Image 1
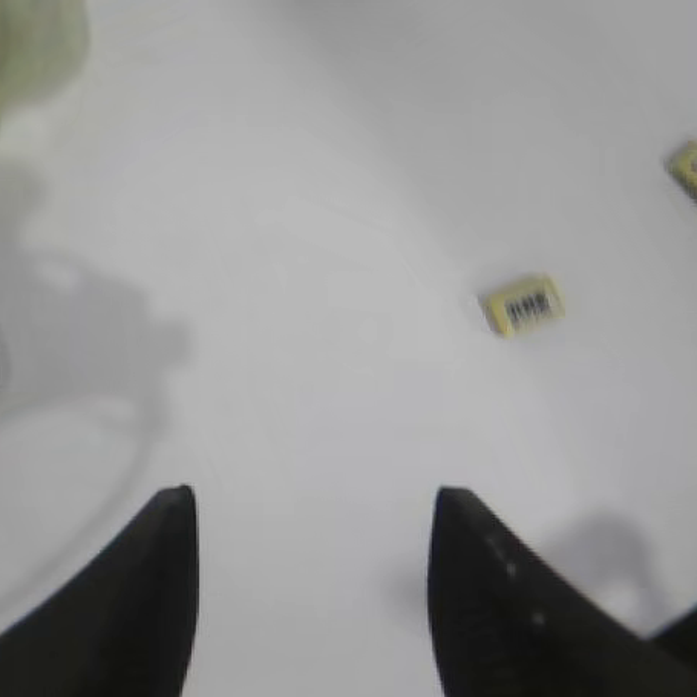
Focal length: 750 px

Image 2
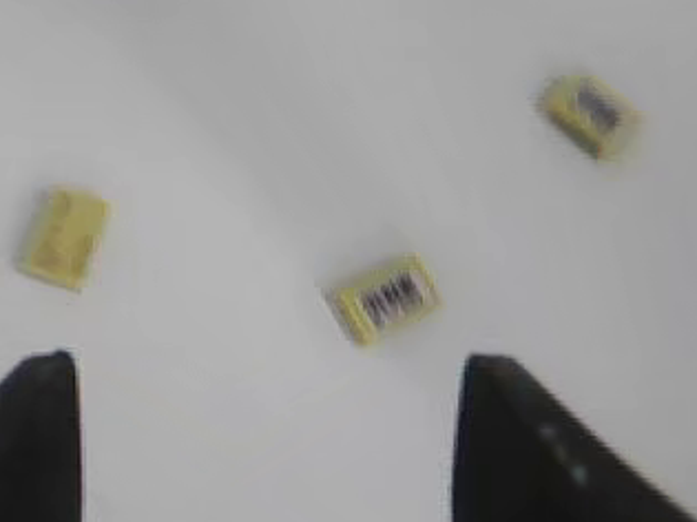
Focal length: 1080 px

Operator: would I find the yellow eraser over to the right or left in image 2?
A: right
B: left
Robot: B
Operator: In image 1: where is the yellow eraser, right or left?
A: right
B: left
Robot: A
